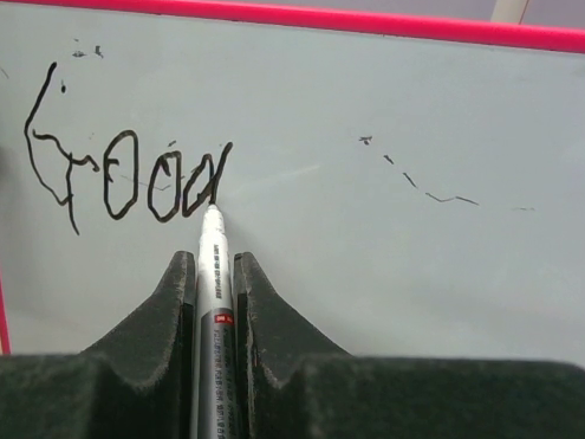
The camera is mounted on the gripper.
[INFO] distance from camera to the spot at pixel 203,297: 11.7 cm
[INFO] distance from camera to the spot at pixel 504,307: 18.5 cm
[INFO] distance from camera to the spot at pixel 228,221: 20.5 cm
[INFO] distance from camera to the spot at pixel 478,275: 18.3 cm
